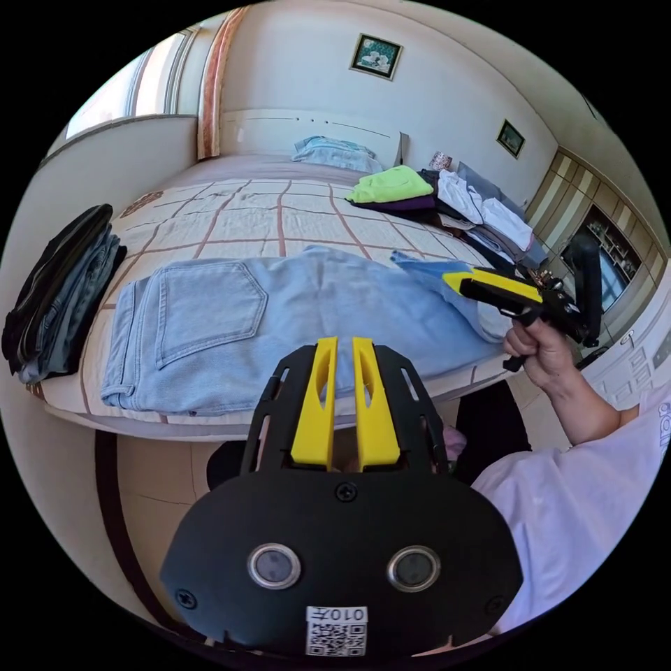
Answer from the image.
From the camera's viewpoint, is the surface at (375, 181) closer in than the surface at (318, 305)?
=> no
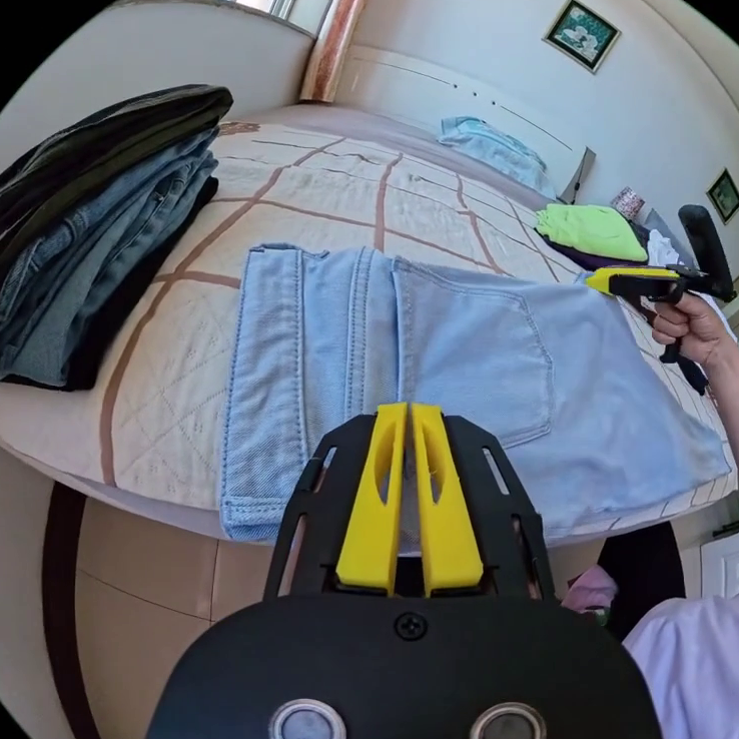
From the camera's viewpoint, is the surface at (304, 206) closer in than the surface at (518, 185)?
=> yes
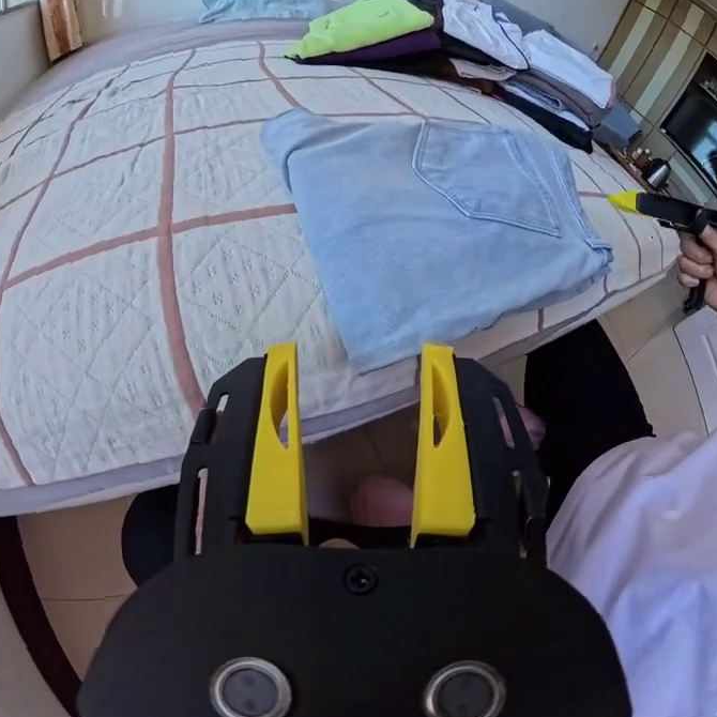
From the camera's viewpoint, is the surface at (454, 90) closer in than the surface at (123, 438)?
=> no
